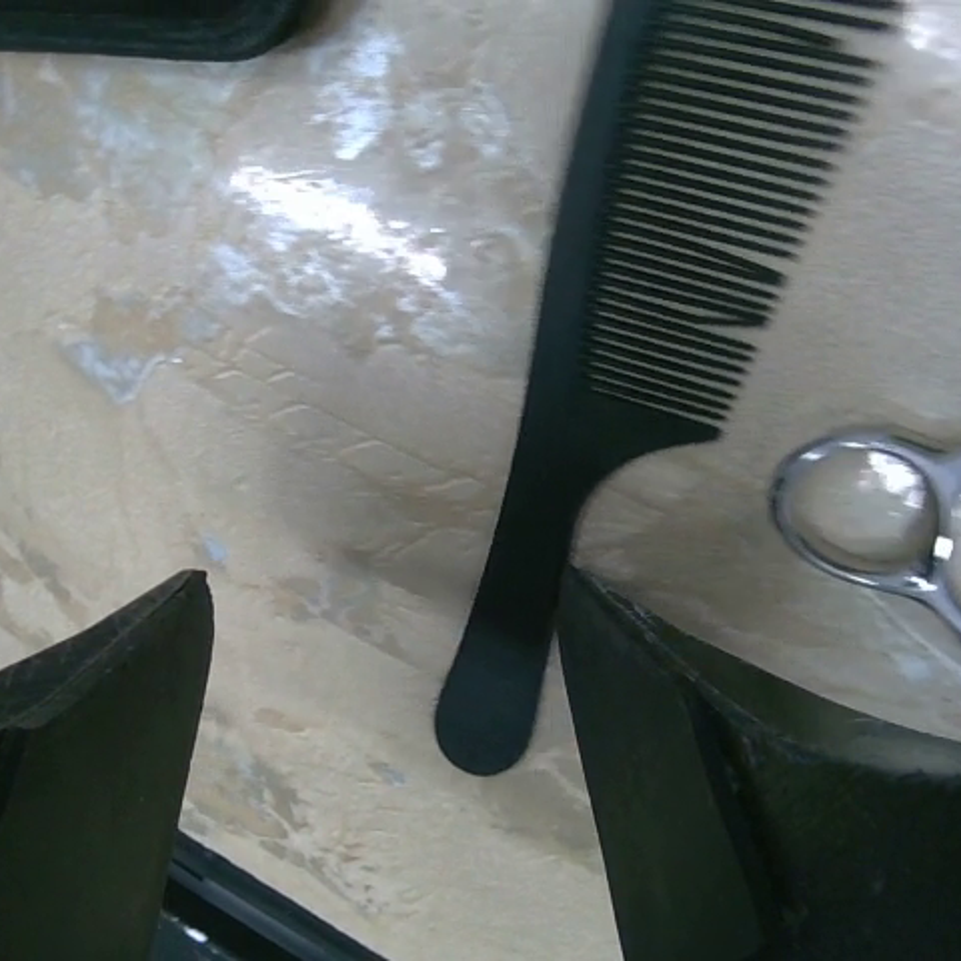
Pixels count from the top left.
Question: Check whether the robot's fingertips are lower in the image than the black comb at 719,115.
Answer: yes

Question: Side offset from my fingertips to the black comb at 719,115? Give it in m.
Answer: right by 0.048 m

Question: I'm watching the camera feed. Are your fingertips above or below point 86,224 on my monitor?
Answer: below

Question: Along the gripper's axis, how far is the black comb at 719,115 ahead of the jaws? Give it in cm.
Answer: 3.0 cm

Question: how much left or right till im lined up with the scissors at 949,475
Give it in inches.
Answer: right by 3.4 in

